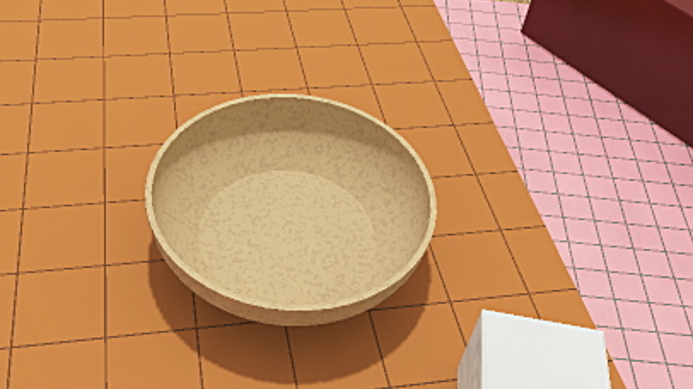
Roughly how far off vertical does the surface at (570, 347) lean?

around 90°

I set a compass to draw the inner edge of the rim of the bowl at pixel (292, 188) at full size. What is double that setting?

around 13.0 cm

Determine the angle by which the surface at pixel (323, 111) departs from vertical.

around 9°

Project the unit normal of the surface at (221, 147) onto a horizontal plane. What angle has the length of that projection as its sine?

around 53°

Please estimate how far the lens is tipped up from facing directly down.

around 43°

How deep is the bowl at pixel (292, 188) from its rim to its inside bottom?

around 3.4 cm

